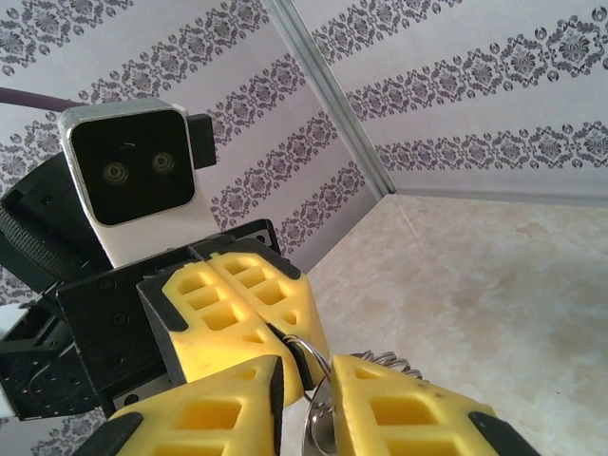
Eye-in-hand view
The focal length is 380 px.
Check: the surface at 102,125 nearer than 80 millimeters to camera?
No.
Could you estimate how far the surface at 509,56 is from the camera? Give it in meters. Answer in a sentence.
Measured from the camera, the surface at 509,56 is 0.489 meters away.
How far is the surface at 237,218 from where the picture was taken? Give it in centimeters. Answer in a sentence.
The distance between the lens and the surface at 237,218 is 75.6 centimeters.
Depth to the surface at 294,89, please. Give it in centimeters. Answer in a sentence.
The surface at 294,89 lies at roughly 77.4 centimeters from the camera.
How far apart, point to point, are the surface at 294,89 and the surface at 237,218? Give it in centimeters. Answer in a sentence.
The surface at 237,218 lies at a distance from the surface at 294,89 of about 29.2 centimeters.
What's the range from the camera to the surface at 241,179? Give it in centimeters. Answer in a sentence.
The camera is separated from the surface at 241,179 by 74.9 centimeters.
